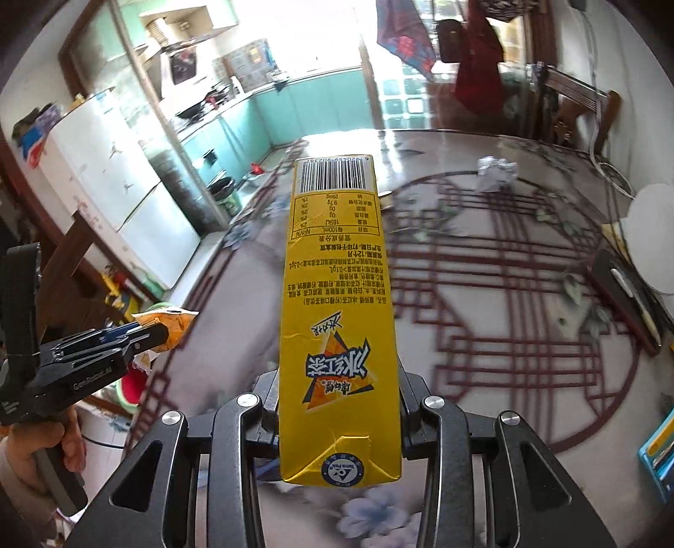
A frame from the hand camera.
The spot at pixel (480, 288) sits 250 mm from the camera.
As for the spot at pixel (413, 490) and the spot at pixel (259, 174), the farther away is the spot at pixel (259, 174).
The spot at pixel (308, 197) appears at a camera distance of 95 mm.
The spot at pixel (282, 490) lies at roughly 174 mm from the camera.
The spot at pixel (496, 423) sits 65 mm from the camera.
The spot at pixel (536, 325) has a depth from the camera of 206 mm.
